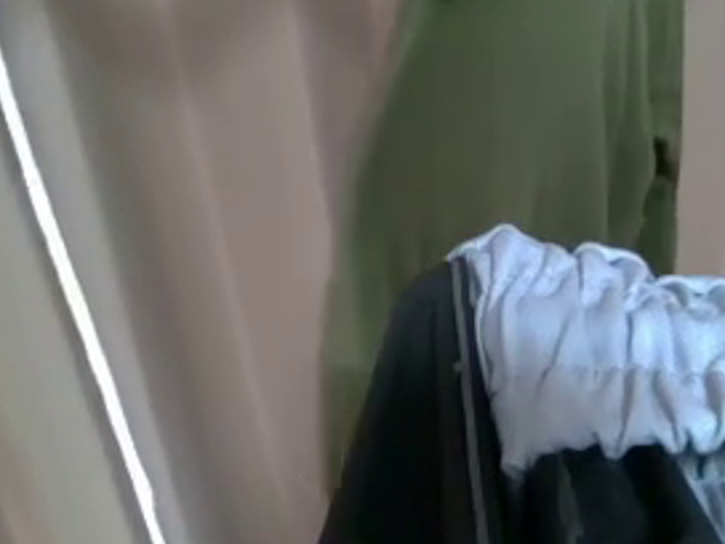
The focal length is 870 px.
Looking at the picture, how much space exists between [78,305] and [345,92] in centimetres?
25.4

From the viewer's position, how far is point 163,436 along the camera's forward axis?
74.5 centimetres

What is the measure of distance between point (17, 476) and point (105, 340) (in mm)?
189

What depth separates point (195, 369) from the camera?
73.6 centimetres

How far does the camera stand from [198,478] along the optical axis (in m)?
0.786

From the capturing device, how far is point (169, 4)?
0.603 m

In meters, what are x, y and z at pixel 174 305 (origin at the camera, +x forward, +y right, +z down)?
(0.698, -0.149, 0.027)

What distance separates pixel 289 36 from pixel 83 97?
0.147m

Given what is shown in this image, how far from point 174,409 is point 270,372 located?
92 millimetres

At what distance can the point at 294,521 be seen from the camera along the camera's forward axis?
885mm

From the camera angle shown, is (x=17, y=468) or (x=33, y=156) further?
(x=17, y=468)

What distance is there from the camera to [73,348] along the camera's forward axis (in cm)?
67.7

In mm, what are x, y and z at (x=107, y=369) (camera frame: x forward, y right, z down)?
(697, -202, 78)

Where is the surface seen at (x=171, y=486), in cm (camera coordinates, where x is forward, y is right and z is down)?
(77.0, -16.9, 19.2)

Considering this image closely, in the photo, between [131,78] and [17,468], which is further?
[17,468]

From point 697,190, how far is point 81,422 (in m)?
0.598

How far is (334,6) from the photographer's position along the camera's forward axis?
24.56 inches

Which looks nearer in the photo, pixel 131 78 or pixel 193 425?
pixel 131 78

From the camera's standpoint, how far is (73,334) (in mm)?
674

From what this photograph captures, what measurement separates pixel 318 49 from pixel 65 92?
0.177m

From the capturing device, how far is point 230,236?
2.322 feet
